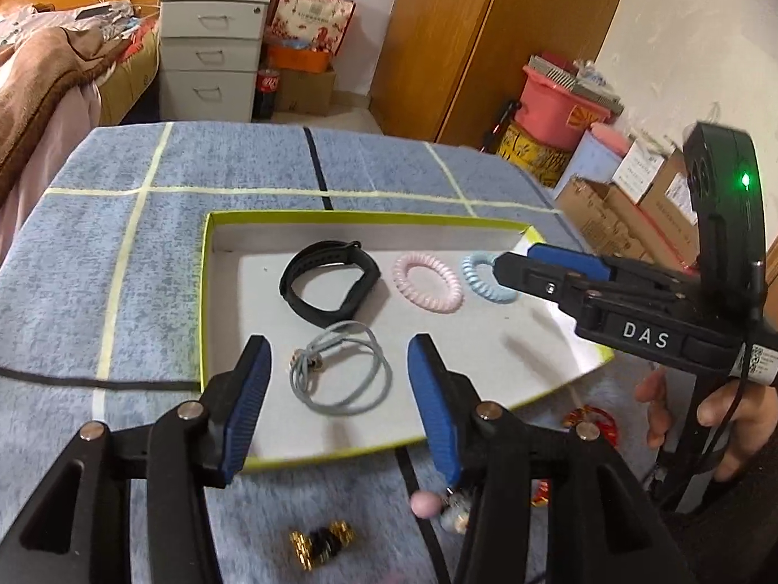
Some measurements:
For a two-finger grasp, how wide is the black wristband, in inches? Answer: I'd say 2.1 inches.
